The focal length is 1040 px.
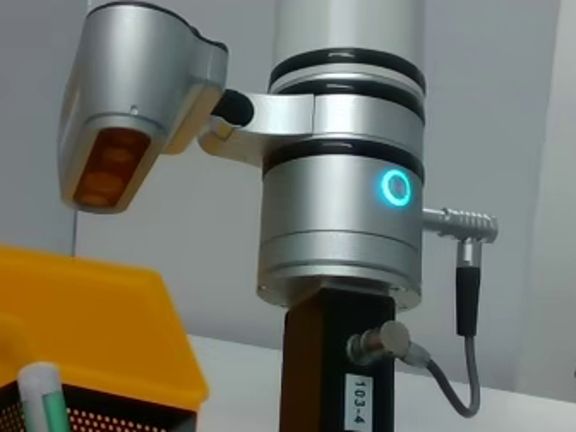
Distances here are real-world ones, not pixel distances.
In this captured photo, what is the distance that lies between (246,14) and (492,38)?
206 millimetres

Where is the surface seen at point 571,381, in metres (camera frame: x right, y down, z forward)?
(0.699, 0.411, 2.681)

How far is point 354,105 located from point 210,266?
21.22 inches

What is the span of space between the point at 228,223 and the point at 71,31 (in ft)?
0.72

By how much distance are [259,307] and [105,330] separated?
14.49 inches

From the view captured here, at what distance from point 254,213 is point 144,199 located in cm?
10.3

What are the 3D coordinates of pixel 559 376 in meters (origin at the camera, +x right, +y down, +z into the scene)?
(0.672, 0.399, 2.687)

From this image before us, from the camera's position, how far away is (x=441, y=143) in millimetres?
878

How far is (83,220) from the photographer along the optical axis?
95.0cm

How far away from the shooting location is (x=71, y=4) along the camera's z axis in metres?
0.89

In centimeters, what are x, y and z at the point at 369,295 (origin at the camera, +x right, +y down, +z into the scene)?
(3.0, 3.0, 39.5)

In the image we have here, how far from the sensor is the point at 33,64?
0.84m

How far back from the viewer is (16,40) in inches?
31.95

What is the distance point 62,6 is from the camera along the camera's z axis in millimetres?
879

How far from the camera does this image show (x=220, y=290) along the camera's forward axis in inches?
36.69

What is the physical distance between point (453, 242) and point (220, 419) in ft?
0.94

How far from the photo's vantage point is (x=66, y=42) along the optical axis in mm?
891

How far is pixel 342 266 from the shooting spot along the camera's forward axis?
15.26 inches

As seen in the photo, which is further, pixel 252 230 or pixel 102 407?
pixel 252 230
